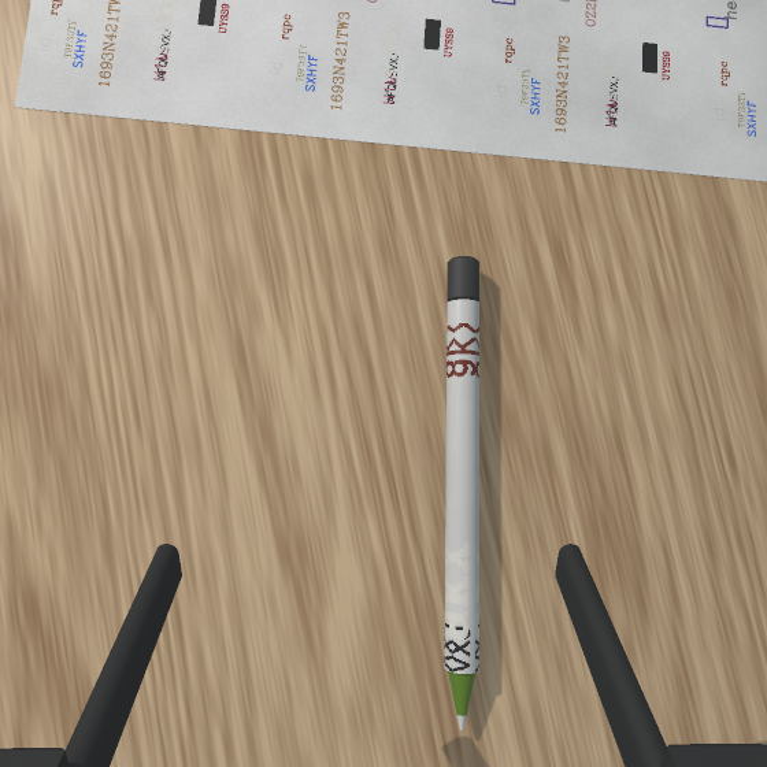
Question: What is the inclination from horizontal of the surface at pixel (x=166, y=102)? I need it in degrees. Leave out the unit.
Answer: 0

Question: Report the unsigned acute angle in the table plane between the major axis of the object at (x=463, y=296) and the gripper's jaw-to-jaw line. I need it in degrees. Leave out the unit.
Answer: 89

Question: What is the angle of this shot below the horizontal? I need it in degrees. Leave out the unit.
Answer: 82

